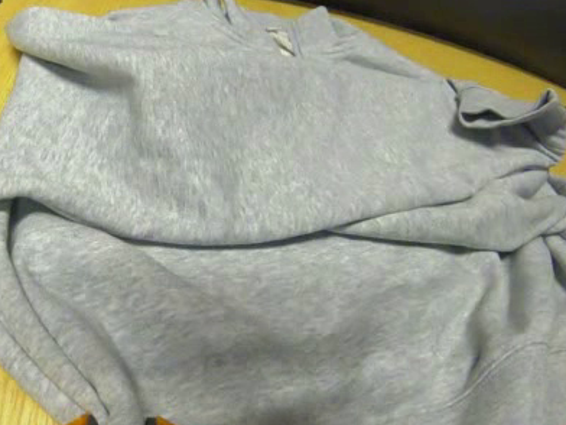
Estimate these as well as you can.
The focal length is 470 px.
> Work out whether pixel column 311, row 258 or pixel column 435, row 107 is the more distant one.
Pixel column 435, row 107
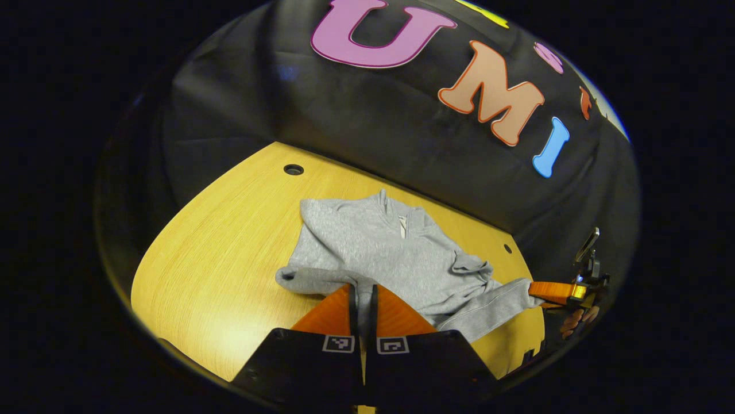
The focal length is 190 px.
> Work out whether pixel column 269, row 176 or pixel column 377, row 276 is the more distant one.
Pixel column 269, row 176
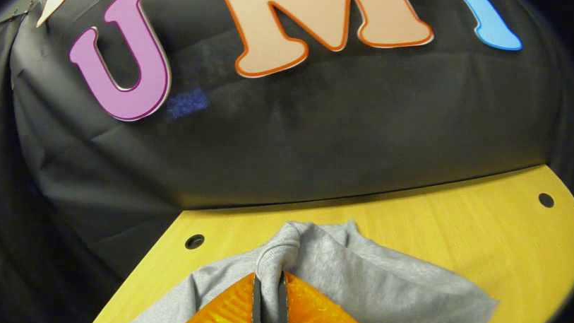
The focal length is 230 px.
> Work out whether pixel column 445, row 207 or pixel column 250, row 321 is the more distant one.
Pixel column 445, row 207
